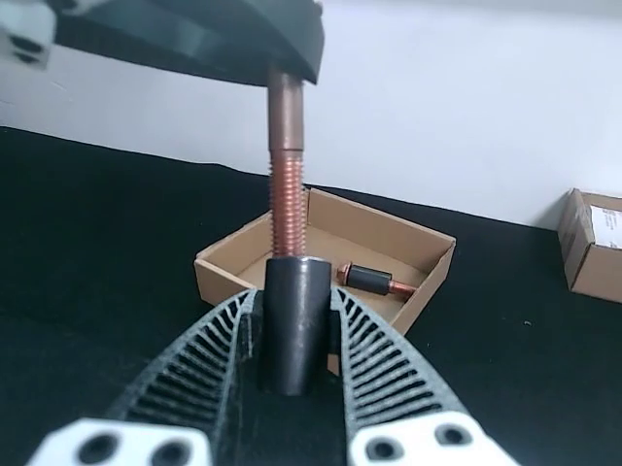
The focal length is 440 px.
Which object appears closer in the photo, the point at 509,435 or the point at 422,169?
the point at 509,435

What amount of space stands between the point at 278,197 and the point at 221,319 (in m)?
0.043

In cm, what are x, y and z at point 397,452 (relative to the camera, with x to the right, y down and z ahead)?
(1.5, 3.8, 7.5)

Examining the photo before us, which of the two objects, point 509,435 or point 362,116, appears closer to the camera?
point 509,435

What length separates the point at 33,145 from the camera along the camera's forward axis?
0.672 meters

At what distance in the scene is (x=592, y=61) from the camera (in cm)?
40.1

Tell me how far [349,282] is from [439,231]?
0.166 metres

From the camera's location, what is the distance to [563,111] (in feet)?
1.406

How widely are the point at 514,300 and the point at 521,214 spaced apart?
0.135 meters

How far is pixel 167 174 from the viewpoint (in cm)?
62.3

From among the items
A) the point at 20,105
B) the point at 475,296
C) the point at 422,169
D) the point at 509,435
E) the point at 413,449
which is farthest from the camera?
the point at 20,105

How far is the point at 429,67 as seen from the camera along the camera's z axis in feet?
1.467

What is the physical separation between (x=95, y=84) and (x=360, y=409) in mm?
616

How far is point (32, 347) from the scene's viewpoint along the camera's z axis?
13.47 inches

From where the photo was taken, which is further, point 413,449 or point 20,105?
point 20,105

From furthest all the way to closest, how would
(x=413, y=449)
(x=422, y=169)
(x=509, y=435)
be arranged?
(x=422, y=169) > (x=509, y=435) > (x=413, y=449)

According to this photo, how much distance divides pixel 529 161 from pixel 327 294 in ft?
1.350

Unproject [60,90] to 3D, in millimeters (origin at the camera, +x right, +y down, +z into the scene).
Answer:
(-335, -185, 606)

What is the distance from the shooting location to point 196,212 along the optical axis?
53.1 cm

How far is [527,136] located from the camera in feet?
1.475

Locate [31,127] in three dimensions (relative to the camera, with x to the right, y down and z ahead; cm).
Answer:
(-40.5, -14.5, 65.4)

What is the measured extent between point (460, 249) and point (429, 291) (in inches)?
4.47

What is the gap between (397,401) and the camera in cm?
8.7
